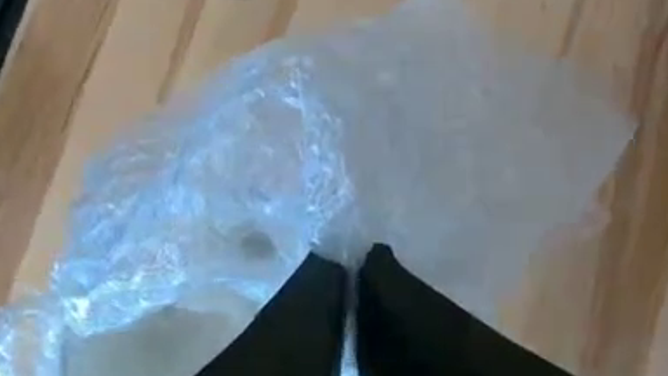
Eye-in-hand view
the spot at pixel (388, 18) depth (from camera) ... 0.25 metres.
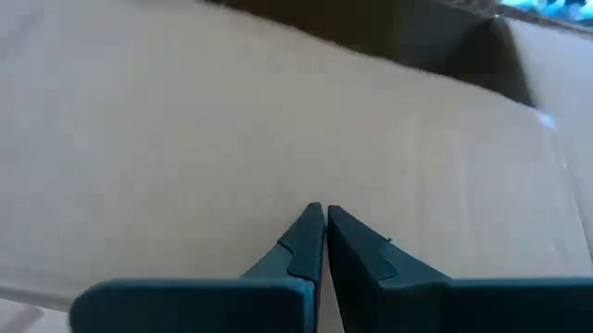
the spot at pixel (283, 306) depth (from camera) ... 0.03 metres.
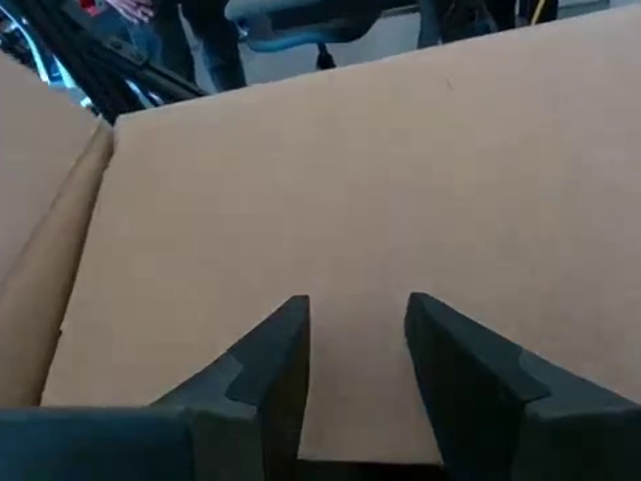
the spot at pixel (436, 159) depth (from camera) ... 0.14 metres.
